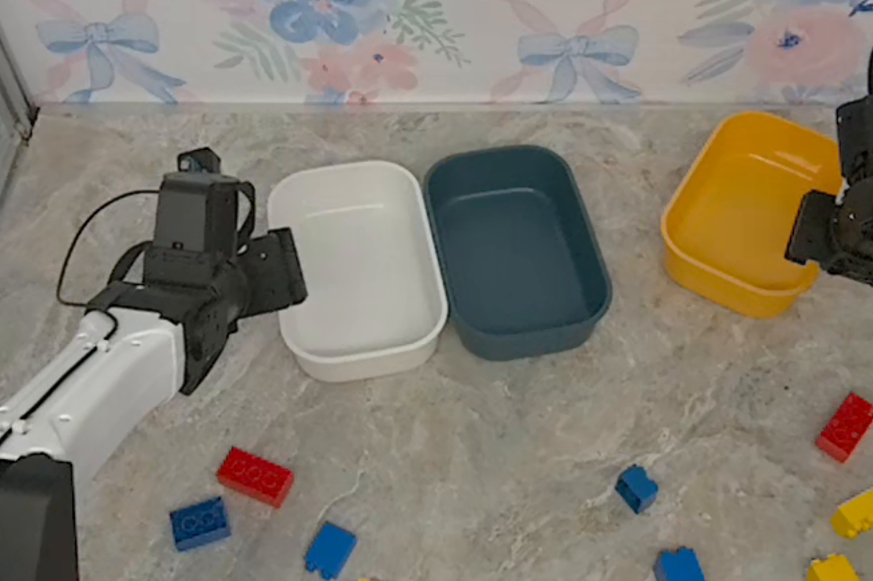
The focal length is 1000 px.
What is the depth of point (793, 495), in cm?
92.6
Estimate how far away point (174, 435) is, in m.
0.96
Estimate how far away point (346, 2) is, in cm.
115.2
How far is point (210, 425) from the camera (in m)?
0.97
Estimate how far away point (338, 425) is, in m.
0.97
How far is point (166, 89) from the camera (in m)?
1.25
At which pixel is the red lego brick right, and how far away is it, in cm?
(845, 431), 94.3 cm
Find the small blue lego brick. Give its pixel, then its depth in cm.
(638, 490), 89.6 cm
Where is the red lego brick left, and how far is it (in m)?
(253, 474), 0.911 m
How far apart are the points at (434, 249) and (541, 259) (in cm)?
13.1
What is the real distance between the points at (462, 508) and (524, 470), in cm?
6.9
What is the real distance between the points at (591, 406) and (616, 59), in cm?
45.0
